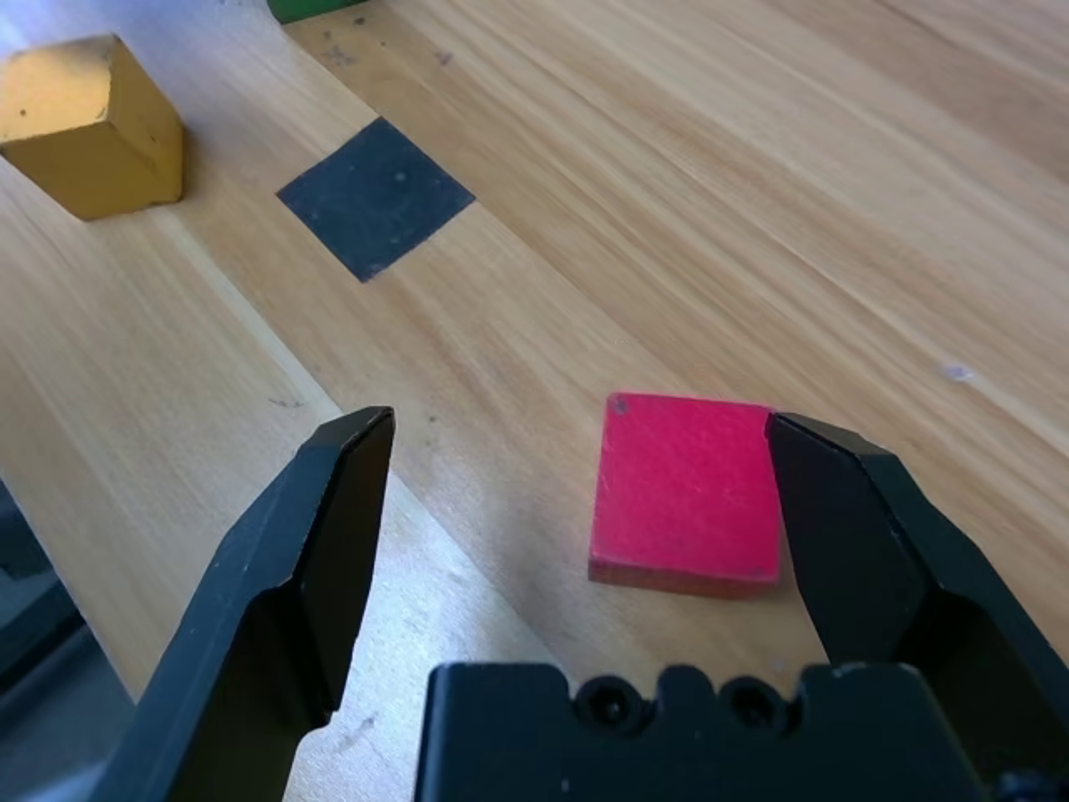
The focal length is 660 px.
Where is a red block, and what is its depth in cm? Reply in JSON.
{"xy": [689, 510], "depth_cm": 15.6}
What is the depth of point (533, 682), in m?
0.061
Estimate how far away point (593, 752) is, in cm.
5.5
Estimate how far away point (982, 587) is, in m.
0.077
